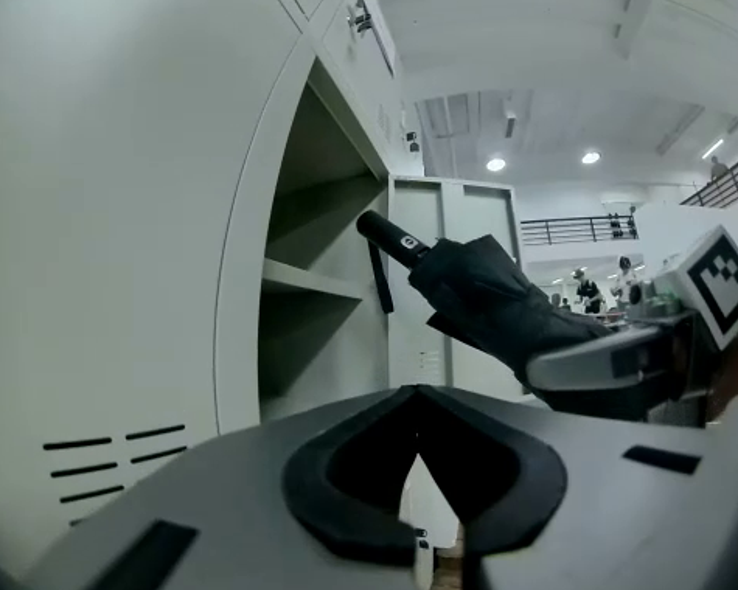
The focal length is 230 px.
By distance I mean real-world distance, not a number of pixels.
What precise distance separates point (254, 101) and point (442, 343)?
0.38 metres

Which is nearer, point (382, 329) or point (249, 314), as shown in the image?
point (249, 314)

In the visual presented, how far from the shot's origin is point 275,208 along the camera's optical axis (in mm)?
520

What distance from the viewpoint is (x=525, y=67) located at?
911mm

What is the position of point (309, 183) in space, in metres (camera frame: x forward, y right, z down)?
(0.460, -0.130, -0.229)

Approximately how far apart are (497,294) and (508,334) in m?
0.03

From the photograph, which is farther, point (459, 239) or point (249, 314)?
point (459, 239)

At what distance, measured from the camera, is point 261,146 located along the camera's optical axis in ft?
0.46

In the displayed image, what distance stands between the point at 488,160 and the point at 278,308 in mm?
5828

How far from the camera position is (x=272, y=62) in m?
0.13

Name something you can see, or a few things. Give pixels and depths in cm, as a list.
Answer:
- umbrella (494, 300): 16.7 cm

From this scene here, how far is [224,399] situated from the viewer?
12.0 cm

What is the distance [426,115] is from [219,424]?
526.1 centimetres

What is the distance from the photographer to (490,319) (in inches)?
6.68

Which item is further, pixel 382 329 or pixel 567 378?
pixel 382 329

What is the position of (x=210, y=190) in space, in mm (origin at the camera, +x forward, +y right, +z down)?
(111, -88, -54)

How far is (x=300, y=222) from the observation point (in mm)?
482

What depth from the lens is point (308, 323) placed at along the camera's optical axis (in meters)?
0.45
